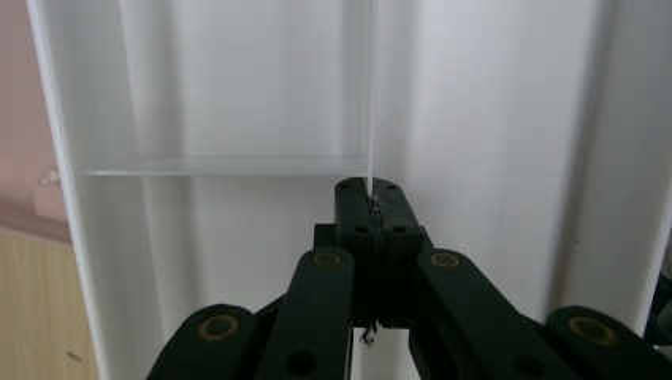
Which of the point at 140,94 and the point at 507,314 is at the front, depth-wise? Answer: Closer: the point at 507,314
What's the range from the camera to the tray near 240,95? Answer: Depth: 17.3 centimeters.
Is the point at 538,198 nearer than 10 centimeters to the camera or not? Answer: No
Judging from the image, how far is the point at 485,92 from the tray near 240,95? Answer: Just about 12.3 centimeters.
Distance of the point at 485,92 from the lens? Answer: Roughly 17.0 centimeters.
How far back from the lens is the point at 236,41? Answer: The camera is 16.9 centimeters from the point at 236,41.
